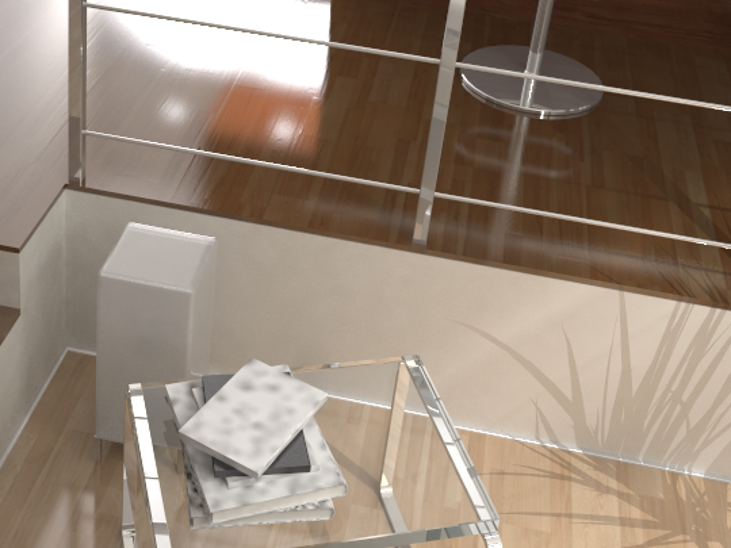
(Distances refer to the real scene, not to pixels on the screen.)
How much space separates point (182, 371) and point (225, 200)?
0.40 meters

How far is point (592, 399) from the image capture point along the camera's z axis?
266cm

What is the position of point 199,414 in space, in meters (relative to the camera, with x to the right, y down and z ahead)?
(-0.27, 0.22, 1.97)

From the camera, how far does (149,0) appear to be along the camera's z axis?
3.35m

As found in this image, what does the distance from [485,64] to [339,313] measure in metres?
0.95

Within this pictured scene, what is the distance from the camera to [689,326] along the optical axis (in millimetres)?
2518

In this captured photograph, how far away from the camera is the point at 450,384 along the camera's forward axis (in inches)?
106

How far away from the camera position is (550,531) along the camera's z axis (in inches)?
100

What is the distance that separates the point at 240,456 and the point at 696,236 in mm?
1248

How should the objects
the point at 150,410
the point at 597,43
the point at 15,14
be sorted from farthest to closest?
the point at 597,43 > the point at 15,14 > the point at 150,410

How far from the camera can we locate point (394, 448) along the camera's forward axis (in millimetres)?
2106

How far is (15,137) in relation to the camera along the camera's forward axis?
8.75 ft

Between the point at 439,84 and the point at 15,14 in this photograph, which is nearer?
the point at 439,84

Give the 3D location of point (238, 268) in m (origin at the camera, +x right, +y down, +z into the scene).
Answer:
(-0.28, -0.01, 2.60)

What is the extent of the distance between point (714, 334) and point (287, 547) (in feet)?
3.52

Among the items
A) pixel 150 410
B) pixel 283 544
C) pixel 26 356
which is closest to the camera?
pixel 283 544

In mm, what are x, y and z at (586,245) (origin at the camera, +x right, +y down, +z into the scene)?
(471, -64, 2586)

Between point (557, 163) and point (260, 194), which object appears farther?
point (557, 163)

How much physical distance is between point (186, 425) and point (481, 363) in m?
0.89

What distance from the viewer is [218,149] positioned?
2.73 m

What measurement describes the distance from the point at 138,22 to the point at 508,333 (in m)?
1.39

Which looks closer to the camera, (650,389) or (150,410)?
(150,410)

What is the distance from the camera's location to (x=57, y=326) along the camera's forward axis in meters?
2.71
